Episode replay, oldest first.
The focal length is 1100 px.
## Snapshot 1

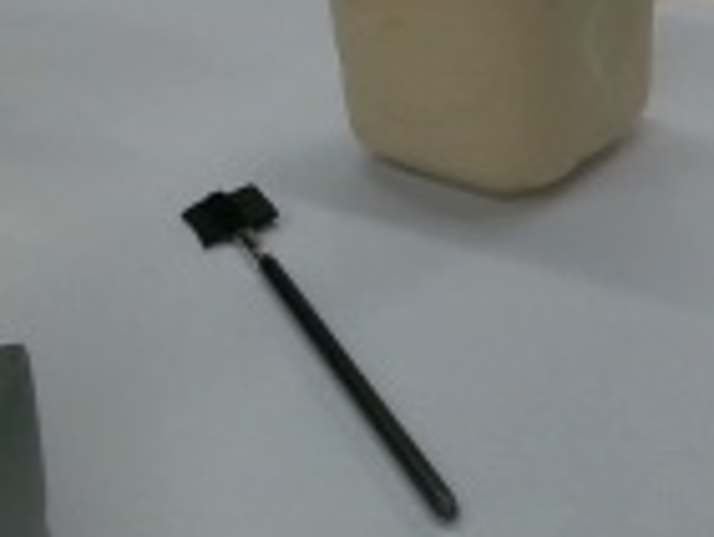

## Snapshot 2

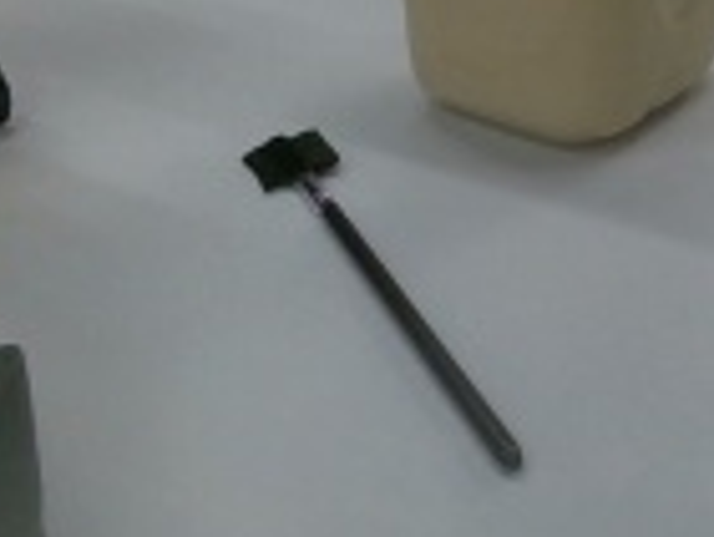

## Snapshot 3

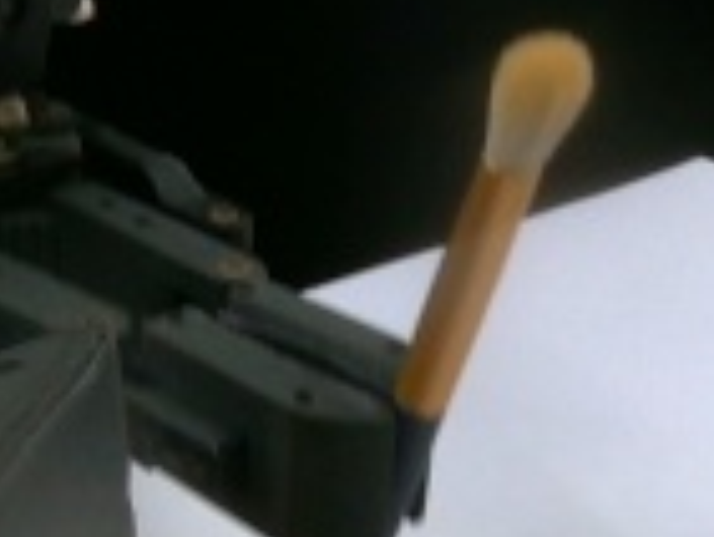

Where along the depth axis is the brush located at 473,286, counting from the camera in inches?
5
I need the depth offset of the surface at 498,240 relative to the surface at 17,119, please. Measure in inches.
-4
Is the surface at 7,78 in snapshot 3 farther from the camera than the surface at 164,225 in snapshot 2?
no
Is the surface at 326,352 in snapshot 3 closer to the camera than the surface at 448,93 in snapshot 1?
yes
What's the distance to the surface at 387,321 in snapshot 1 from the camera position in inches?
12
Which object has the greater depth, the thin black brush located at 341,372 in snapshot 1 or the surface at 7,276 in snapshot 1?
surface at 7,276 in snapshot 1
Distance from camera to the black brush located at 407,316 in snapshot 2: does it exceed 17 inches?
no
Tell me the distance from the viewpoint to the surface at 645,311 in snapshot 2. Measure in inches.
10
